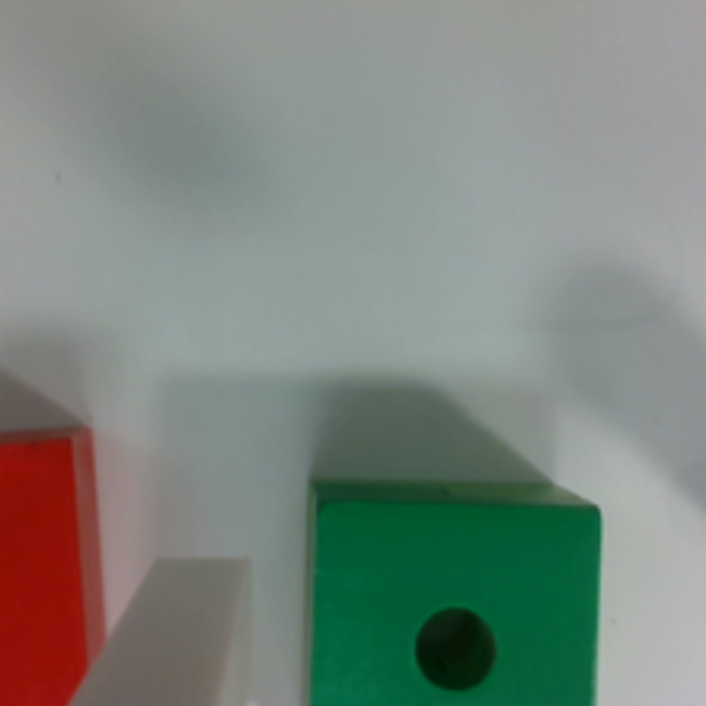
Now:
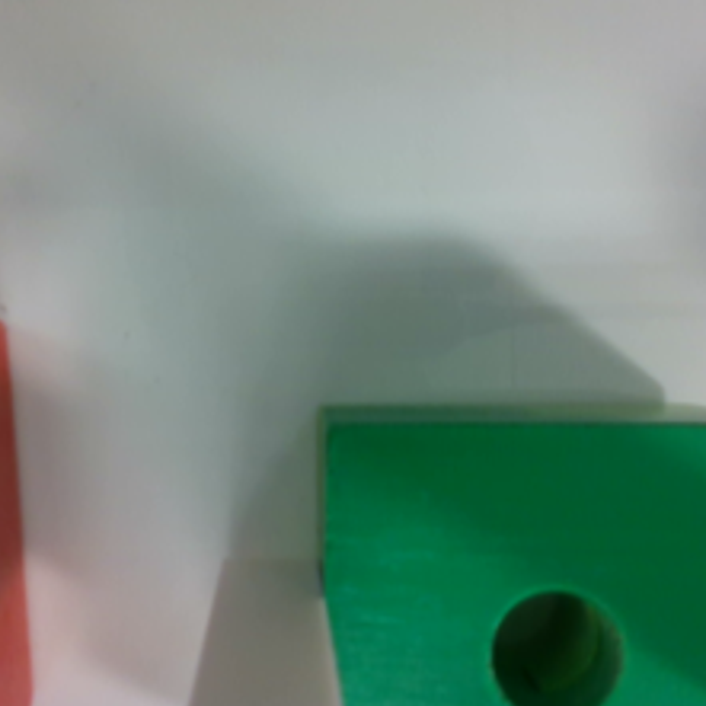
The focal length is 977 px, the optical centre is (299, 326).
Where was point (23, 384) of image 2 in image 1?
[103, 468]
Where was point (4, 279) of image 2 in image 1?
[91, 398]
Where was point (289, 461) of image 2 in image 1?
[282, 520]
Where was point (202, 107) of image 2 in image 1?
[224, 281]
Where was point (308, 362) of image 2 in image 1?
[295, 452]
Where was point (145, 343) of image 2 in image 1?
[185, 440]
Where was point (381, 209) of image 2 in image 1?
[345, 348]
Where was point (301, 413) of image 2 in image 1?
[291, 487]
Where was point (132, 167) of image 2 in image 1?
[177, 322]
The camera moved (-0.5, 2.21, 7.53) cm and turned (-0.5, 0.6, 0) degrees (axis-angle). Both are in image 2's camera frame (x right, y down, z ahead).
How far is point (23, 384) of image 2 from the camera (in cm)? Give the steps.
Same point in image 1: (103, 468)
Lens distortion: small
Without the rotation = (103, 468) rotated by (0.5, -0.6, 0) degrees = (93, 460)
Parallax in y = 460 - 384 = 76 px
Pixels from centre = 460 - 326 = 134 px
Depth = (focal length * move down - pixels from centre * move ahead) / parallax = (977 * 2.21 - 134 * 7.53) / 76 = (2159.17 - 1009.02) / 76 = 1150.15 / 76 = 15.1 cm
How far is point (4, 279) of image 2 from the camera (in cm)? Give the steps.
Same point in image 1: (91, 398)
Lens distortion: small
Without the rotation = (91, 398) rotated by (0.5, -0.6, 0) degrees = (80, 390)
Parallax in y = 390 - 279 = 111 px
Pixels from centre = 390 - 326 = 64 px
Depth = (focal length * move down - pixels from centre * move ahead) / parallax = (977 * 2.21 - 64 * 7.53) / 111 = (2159.17 - 481.92) / 111 = 1677.25 / 111 = 15.1 cm
